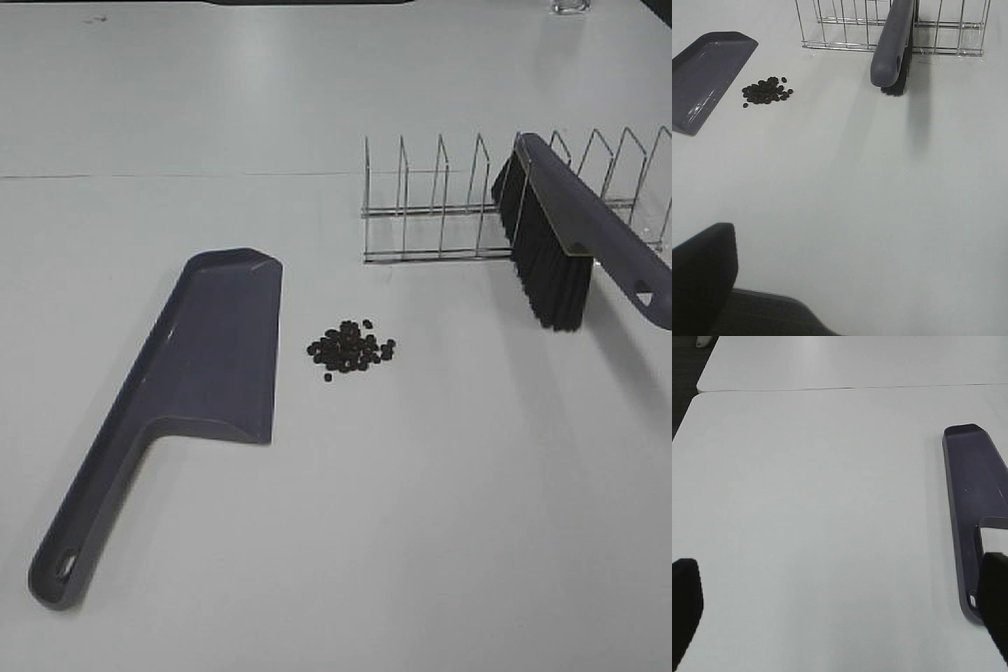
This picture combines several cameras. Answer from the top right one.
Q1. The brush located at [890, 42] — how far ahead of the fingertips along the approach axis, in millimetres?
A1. 266 millimetres

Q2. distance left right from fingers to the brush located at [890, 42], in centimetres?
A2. 2.0 centimetres right

